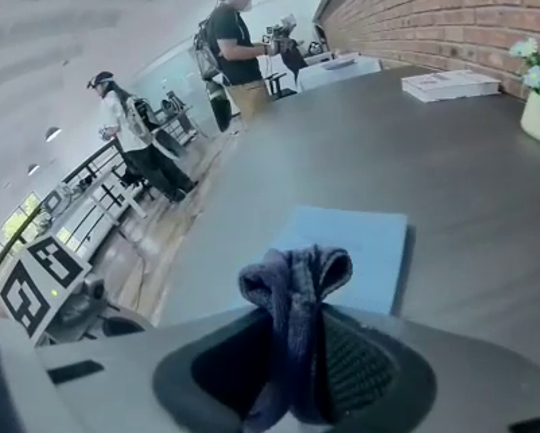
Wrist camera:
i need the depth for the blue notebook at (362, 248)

Approx. 197 mm

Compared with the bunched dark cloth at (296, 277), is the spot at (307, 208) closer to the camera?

Nope

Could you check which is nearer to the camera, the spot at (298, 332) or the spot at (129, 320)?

The spot at (298, 332)

